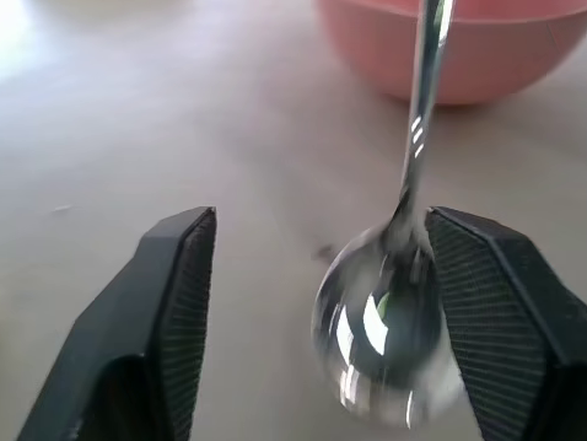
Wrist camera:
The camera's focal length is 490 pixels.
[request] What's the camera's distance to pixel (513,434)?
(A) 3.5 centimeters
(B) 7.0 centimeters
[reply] B
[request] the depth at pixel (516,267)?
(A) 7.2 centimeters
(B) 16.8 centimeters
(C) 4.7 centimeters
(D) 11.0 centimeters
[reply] A
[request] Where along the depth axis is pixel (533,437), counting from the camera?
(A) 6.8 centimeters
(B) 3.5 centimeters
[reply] A
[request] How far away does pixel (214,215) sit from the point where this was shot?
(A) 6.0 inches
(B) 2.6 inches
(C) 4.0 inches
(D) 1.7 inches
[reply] C
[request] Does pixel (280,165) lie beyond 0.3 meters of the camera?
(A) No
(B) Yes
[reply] A
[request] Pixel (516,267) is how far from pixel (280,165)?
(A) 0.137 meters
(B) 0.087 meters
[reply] A
